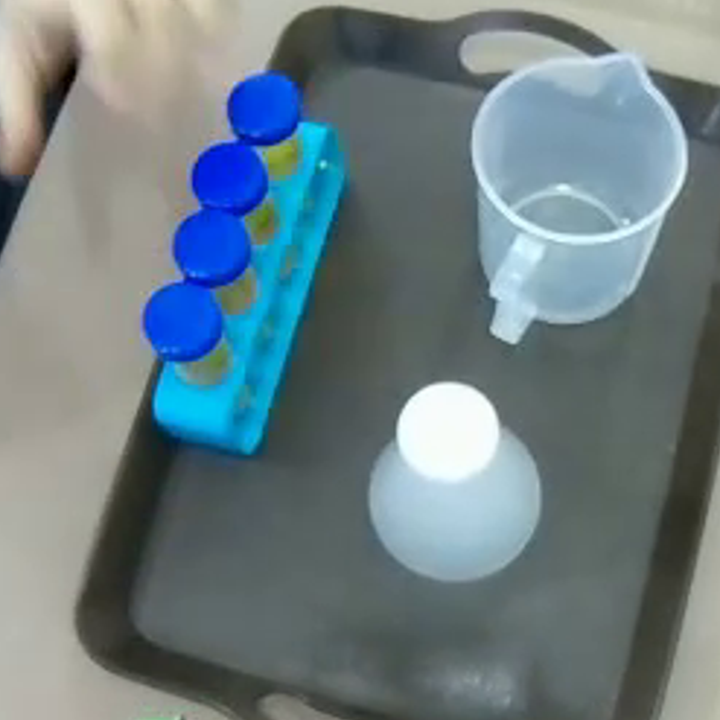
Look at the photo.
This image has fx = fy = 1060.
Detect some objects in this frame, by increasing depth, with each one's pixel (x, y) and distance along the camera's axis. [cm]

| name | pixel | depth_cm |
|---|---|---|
| white plastic bottle | [456, 497] | 41.1 |
| blue test tube rack | [228, 415] | 49.9 |
| clear plastic measuring jug | [578, 164] | 54.8 |

